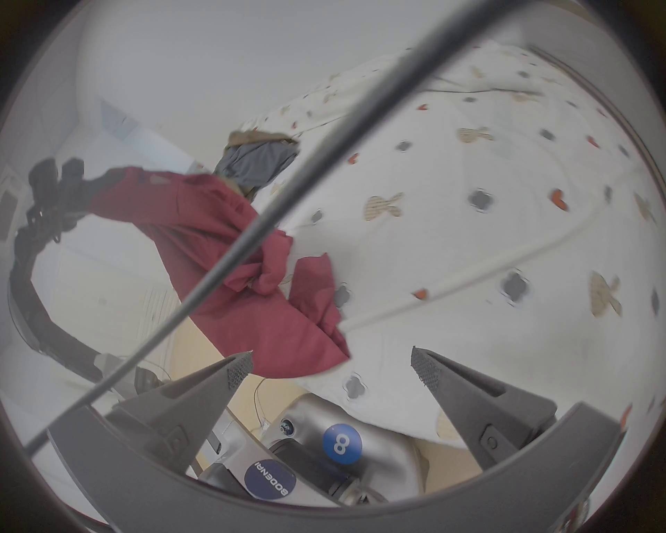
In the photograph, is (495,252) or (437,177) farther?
(437,177)

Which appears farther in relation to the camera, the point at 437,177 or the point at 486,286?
the point at 437,177

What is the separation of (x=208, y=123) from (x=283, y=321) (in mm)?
1923

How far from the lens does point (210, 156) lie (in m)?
1.591

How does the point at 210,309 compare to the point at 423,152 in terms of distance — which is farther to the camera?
the point at 423,152

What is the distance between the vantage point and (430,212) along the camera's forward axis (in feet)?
0.899

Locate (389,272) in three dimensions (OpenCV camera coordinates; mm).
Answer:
(90, 10, 279)

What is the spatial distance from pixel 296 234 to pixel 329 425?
47.2cm

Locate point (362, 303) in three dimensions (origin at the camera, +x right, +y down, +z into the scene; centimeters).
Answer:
(4.9, 6.0, 28.6)

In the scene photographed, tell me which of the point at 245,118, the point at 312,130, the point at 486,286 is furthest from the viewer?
the point at 245,118

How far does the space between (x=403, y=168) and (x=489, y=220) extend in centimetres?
20.3

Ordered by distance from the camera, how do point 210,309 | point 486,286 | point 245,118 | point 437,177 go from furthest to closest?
point 245,118
point 437,177
point 210,309
point 486,286

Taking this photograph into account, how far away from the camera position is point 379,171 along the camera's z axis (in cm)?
37.1

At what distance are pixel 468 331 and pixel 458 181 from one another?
251mm

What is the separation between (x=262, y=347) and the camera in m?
0.245

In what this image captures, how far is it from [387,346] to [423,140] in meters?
0.434

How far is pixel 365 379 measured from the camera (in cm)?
23.8

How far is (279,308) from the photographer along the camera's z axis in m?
0.275

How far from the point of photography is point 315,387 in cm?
27.7

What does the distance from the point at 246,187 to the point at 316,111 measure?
18.32 inches

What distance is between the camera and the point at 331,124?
23.96 inches

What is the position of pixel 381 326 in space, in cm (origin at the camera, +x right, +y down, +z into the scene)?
(7.4, 9.0, 25.6)

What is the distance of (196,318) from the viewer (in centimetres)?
22.4
